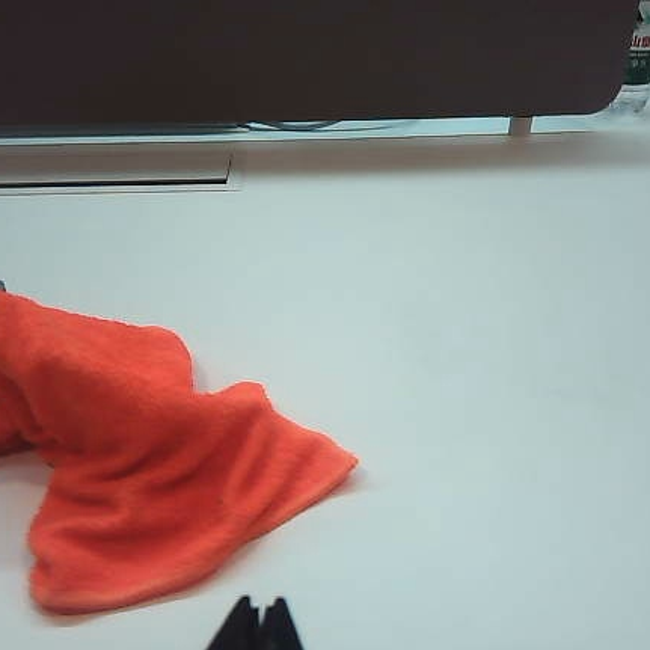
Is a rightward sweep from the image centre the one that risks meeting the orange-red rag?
no
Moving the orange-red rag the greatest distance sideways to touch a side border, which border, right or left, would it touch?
right
